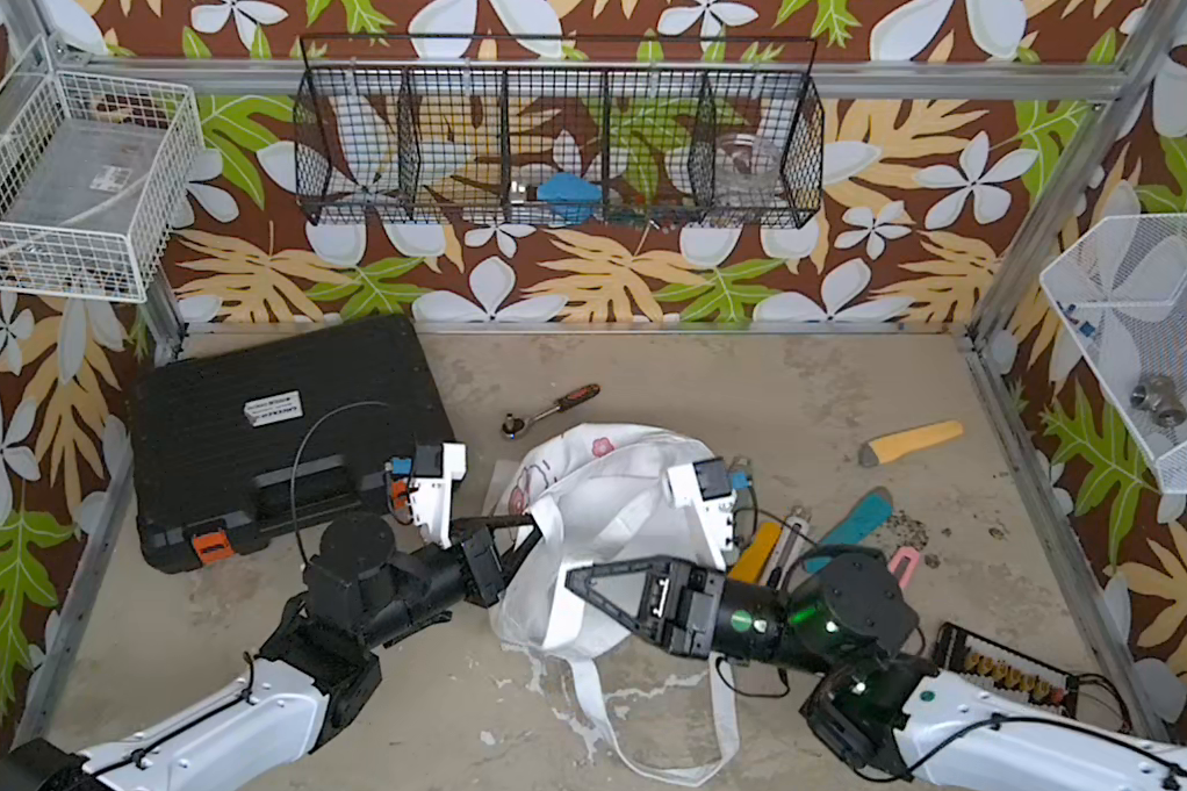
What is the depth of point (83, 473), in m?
1.051
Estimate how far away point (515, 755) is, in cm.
86.3
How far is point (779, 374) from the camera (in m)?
1.186
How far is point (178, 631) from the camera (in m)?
0.950
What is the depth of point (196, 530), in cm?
94.6
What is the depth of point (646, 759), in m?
0.859
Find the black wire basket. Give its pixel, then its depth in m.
(414, 150), 1.005 m
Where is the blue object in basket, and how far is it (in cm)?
(566, 193), 94.6 cm
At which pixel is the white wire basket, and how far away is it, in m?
(71, 179), 0.862 m
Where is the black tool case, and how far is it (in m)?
(268, 438), 1.027 m
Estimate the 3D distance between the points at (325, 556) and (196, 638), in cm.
40.4
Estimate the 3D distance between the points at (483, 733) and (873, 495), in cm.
55.6
